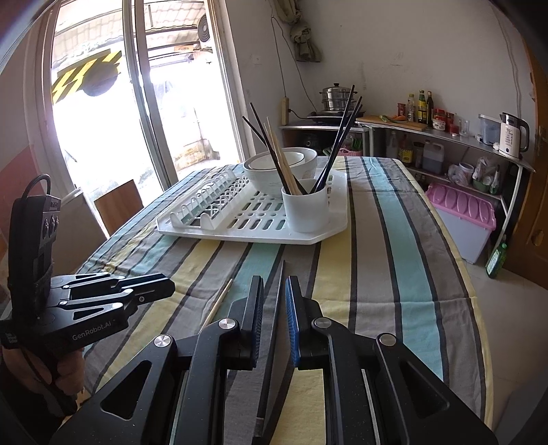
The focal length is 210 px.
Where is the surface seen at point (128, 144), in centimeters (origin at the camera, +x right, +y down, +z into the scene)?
(-90.7, -53.5, 102.3)

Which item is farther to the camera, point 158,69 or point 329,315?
point 158,69

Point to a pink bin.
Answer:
(462,212)

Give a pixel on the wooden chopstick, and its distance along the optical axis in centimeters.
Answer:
(219,301), 24.0 centimeters

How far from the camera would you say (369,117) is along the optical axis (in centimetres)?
117.0

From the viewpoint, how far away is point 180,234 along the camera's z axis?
36.5 centimetres

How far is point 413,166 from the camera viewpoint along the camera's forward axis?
1244 millimetres

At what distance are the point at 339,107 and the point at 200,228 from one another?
140.8cm

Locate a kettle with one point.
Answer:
(512, 135)

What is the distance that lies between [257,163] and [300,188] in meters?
0.171

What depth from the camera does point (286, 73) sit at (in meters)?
1.382

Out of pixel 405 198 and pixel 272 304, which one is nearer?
pixel 272 304

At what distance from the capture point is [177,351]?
6.5 cm

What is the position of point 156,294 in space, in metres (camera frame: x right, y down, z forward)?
(-0.105, 0.058, 0.164)

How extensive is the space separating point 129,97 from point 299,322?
58.31 inches

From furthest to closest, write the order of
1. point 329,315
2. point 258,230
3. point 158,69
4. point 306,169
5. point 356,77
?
point 158,69
point 356,77
point 306,169
point 258,230
point 329,315

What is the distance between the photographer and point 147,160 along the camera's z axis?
1150 millimetres

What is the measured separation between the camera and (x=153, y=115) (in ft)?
3.319

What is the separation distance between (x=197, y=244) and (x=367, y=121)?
1.244 m

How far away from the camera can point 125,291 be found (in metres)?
0.140
